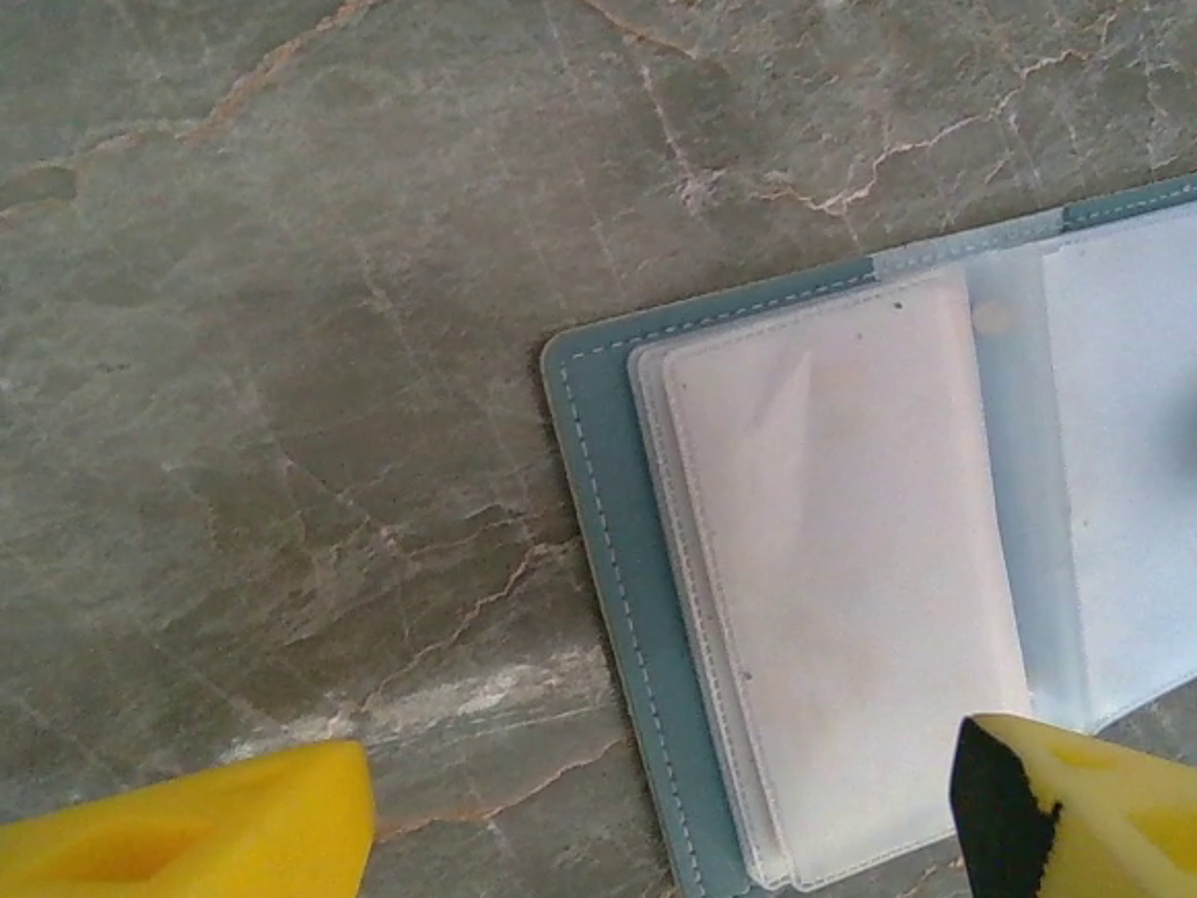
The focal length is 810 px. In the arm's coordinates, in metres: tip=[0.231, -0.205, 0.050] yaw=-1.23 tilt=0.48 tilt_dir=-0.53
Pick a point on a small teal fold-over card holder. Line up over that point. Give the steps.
Small teal fold-over card holder: at (584, 363)
Spot straight below the gripper: (567, 638)
Error right in the picture ≈ 0.004 m
Error up in the picture ≈ 0.044 m
Picture right, in the arm's axes = (cos(yaw), sin(yaw)) = (cos(-1.23), sin(-1.23)) = (0.334, -0.942)
Picture up, in the arm's axes = (-sin(yaw), cos(yaw)) = (0.942, 0.334)
Move = error right × picture right + error up × picture up = 0.004 × (0.334, -0.942) + 0.044 × (0.942, 0.334) = (0.043, 0.011) m
New position = tip + move = (0.231, -0.205) + (0.043, 0.011) = (0.274, -0.194) m
Distance to move = √(0.043² + 0.011²) = 0.044 m
Already lined up (within 0.02 m)? 0.044 ≥ 0.02, so no
